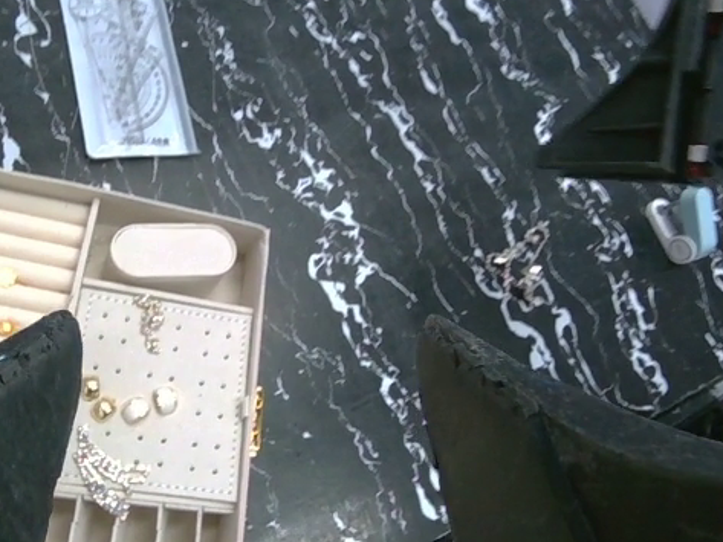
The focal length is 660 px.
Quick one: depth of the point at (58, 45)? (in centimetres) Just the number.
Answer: 45.9
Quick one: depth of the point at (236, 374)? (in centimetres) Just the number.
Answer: 35.7
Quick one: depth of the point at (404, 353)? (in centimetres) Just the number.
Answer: 50.5
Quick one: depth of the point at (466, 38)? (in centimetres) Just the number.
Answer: 66.0
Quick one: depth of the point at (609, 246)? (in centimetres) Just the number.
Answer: 64.4
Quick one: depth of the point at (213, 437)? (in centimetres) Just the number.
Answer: 34.0
